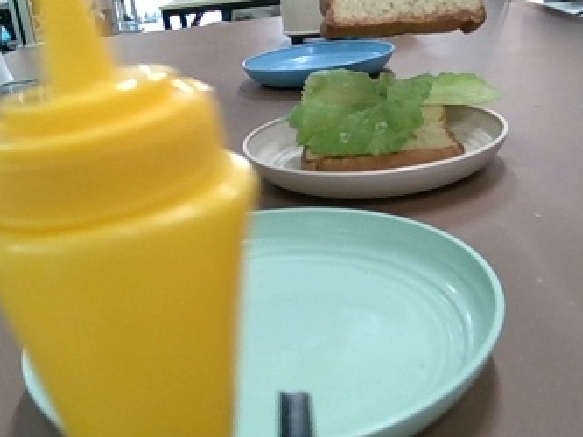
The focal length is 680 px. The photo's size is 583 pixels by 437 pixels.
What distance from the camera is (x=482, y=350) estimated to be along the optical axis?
0.791 feet

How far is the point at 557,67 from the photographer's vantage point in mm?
784

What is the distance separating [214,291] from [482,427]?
18.4 centimetres

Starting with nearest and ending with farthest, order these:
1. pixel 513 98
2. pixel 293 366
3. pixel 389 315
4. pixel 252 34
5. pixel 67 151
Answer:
1. pixel 67 151
2. pixel 293 366
3. pixel 389 315
4. pixel 513 98
5. pixel 252 34

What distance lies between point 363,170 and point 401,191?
0.047m

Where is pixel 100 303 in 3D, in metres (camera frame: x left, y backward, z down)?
(0.022, -0.079, 0.010)

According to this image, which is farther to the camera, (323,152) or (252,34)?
(252,34)

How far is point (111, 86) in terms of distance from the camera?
0.253 feet

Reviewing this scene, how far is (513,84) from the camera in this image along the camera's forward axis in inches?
28.37

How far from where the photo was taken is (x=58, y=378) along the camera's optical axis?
85 mm

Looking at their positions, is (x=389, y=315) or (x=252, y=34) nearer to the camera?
(x=389, y=315)

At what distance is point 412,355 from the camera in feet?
0.895

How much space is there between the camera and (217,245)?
83 millimetres

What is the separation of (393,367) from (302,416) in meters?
0.125

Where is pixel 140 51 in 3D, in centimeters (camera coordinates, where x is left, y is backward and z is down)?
(28.7, -126.5, -31.8)

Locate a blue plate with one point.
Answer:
(319,60)

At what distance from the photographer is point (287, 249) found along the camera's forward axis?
0.365m

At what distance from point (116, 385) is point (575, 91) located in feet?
2.214
